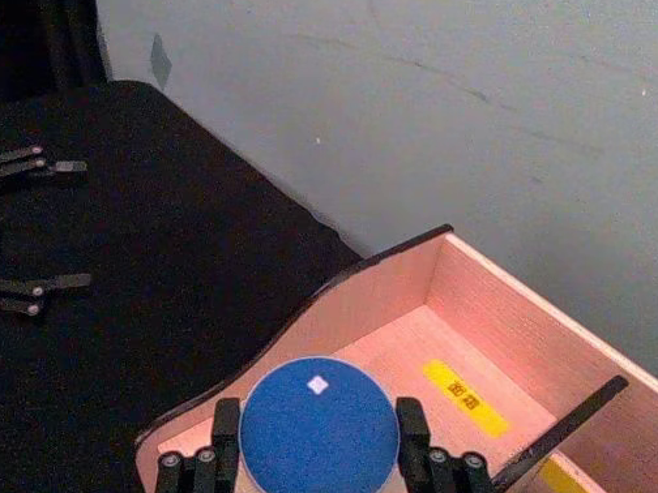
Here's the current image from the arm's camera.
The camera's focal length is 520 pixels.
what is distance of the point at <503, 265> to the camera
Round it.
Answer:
0.36 m
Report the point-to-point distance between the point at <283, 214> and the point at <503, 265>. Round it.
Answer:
0.23 m
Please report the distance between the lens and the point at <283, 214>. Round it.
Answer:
0.51 m
